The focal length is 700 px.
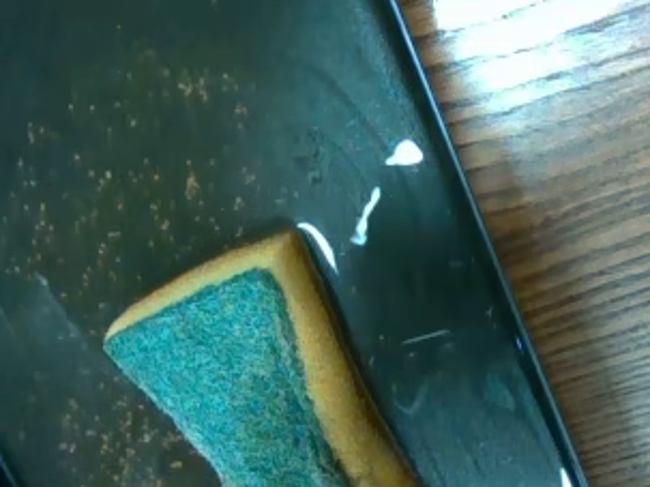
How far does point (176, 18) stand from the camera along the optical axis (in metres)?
0.191

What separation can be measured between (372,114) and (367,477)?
9.5 cm

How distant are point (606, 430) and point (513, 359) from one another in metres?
0.033

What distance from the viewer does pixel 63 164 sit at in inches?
8.23

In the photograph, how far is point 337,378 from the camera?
18.4 cm

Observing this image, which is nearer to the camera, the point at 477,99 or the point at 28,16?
the point at 477,99

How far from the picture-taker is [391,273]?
19.0 cm

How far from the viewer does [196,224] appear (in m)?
0.202

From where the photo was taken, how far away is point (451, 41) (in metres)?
0.174

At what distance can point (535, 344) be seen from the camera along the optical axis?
0.184 m

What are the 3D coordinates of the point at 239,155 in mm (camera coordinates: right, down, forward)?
(-23, -24, 194)

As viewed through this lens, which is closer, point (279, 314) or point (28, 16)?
point (279, 314)

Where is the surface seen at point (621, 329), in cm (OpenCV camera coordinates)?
(7.9, 2.3, 17.7)

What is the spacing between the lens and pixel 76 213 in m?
0.211

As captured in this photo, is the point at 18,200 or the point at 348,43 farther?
the point at 18,200

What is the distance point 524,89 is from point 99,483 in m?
0.179

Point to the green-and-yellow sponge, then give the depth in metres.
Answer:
[271,430], 0.177 metres

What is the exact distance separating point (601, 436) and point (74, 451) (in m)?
0.164
